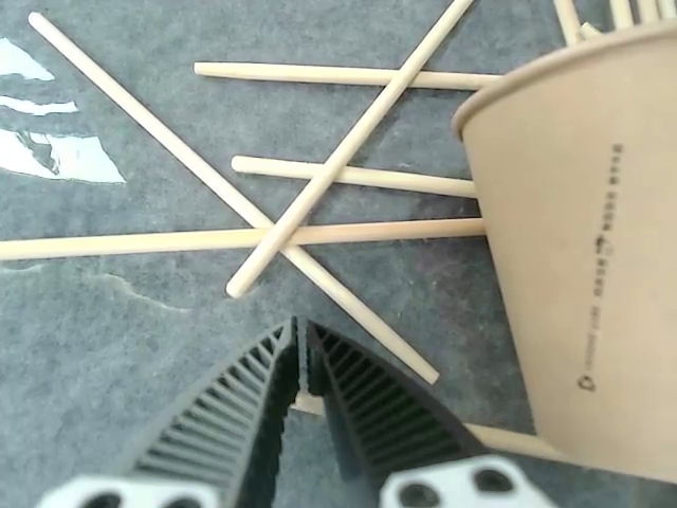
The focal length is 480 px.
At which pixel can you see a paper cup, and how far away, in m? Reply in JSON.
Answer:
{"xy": [583, 245], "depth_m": 0.095}

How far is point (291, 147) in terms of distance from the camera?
0.557 feet

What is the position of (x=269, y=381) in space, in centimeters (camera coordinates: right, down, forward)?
(-1.4, 2.6, 9.9)

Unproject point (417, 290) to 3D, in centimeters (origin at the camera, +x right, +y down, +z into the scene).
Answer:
(2.6, 1.2, 15.6)

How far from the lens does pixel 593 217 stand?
0.092m

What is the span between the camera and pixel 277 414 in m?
0.102

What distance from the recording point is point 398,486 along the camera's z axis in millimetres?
70

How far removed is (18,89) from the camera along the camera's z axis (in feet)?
0.579

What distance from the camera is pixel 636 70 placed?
82 millimetres

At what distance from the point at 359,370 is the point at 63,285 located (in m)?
0.109

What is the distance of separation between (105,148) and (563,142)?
0.148 meters

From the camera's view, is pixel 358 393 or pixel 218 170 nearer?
pixel 358 393

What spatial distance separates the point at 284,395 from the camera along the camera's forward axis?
0.356ft

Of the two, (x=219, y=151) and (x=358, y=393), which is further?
(x=219, y=151)

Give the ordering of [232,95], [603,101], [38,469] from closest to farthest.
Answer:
[603,101], [38,469], [232,95]

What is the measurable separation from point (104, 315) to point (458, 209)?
0.400 feet

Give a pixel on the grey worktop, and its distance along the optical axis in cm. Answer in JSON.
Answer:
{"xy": [95, 316], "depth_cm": 15.4}

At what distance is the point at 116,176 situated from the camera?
0.548 ft

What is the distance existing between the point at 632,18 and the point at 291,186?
0.481 ft
